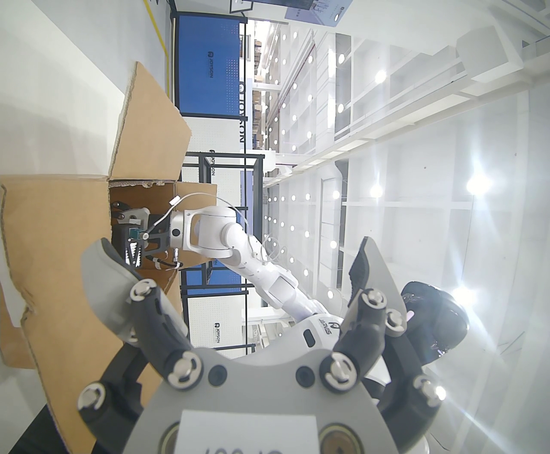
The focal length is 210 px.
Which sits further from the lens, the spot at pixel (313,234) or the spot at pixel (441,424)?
spot at pixel (313,234)

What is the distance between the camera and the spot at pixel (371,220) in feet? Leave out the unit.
16.2

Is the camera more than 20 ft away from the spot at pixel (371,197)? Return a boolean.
False

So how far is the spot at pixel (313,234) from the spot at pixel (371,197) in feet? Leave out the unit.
7.3

